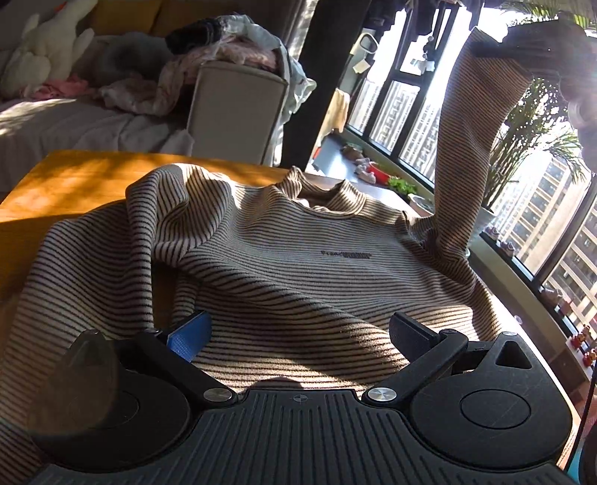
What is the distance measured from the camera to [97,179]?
0.776 feet

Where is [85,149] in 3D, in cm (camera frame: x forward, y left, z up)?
(54.3, 56.3, 25.5)

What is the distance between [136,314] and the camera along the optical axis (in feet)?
0.390

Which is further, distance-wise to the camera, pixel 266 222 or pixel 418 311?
pixel 266 222

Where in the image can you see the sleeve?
[481,123]

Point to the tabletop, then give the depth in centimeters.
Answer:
[75, 179], 22.3 centimeters

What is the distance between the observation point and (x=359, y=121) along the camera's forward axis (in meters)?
3.430

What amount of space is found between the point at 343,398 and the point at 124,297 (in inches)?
4.64

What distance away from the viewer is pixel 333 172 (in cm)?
232.4

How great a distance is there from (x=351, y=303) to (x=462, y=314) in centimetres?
10.7

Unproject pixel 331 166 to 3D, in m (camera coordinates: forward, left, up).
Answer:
(2.455, -0.299, 0.716)

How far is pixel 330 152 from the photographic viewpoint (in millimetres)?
2937

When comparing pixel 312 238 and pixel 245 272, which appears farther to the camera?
pixel 312 238

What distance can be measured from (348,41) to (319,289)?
130.6cm

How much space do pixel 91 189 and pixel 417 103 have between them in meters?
2.990

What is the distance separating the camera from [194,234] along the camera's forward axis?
0.179 metres

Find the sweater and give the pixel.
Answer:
(299, 261)

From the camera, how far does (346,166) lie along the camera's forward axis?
261.3cm

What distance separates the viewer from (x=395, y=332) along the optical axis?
124 mm

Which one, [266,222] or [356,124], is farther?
[356,124]
